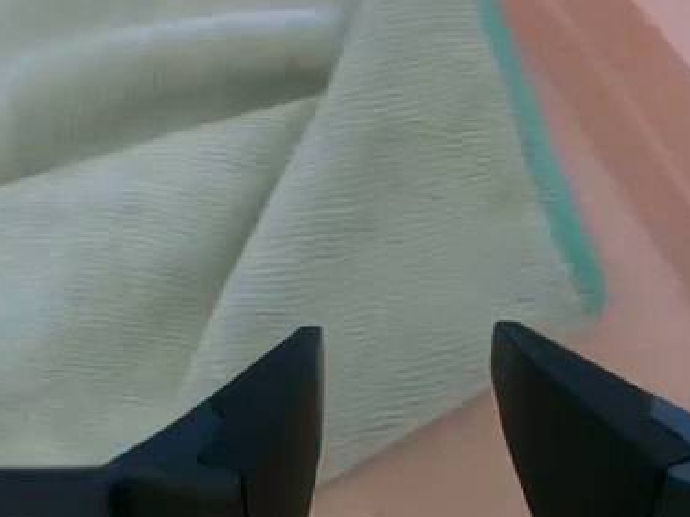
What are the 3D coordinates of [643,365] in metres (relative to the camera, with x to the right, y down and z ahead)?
(0.071, 0.025, 0.142)

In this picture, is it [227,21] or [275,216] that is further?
[227,21]

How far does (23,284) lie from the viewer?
0.586 feet

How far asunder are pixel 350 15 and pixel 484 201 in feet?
0.249

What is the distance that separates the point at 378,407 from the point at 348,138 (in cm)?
6.9

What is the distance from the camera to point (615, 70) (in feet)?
0.560

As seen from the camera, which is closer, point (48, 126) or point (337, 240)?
point (337, 240)

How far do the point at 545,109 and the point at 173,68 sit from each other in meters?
0.114

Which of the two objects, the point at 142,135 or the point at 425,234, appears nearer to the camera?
the point at 425,234

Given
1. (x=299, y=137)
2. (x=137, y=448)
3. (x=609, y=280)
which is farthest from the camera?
(x=299, y=137)

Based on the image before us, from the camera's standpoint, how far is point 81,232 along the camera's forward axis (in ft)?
0.585

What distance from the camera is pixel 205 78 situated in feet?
0.607

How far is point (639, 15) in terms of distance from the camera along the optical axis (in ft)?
0.574

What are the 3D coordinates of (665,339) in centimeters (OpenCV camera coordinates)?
(7.7, 1.9, 14.2)

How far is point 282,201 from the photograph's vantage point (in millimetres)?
158

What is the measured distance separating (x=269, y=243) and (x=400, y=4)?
7.5 centimetres

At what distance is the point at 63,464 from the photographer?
16.3 centimetres

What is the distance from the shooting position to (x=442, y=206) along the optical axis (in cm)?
15.8

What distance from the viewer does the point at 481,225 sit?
15.8 cm

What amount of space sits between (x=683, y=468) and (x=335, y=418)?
9.9cm

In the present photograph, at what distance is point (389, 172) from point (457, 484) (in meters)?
0.080

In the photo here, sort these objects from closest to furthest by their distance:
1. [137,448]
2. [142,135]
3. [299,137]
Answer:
[137,448]
[299,137]
[142,135]

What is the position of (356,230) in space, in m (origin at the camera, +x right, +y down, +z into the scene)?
(0.003, -0.007, 0.156)
